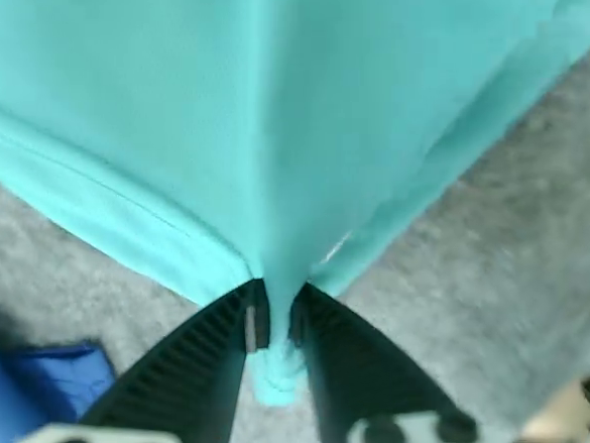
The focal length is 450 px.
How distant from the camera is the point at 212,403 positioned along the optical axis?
8.9 centimetres

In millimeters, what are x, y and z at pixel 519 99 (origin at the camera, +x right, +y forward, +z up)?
(64, 131, 35)

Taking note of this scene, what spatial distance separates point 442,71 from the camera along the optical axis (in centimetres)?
12.5

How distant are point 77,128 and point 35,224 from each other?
0.043m

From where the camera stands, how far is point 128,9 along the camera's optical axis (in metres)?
0.119

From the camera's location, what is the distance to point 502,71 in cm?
12.6

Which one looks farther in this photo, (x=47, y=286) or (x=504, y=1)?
(x=47, y=286)

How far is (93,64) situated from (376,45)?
0.077m

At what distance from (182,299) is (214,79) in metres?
0.081

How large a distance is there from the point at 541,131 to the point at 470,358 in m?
0.090

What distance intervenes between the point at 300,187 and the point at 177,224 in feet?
0.132

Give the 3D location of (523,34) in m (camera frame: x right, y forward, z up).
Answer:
(0.061, 0.122, 0.050)

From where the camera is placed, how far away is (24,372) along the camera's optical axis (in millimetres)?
170

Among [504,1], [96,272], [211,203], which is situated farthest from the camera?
[96,272]

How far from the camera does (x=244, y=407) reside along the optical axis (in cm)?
18.9

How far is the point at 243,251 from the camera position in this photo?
14.5 centimetres

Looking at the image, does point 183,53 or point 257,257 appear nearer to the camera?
point 183,53

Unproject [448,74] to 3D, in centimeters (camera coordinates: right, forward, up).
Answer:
(4.2, 12.6, 4.1)

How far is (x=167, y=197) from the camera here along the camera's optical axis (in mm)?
139

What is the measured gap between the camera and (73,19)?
0.120m

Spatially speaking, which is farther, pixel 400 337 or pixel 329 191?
pixel 400 337

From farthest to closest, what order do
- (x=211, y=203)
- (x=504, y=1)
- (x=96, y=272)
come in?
(x=96, y=272) > (x=211, y=203) > (x=504, y=1)

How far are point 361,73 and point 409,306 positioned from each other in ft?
0.290
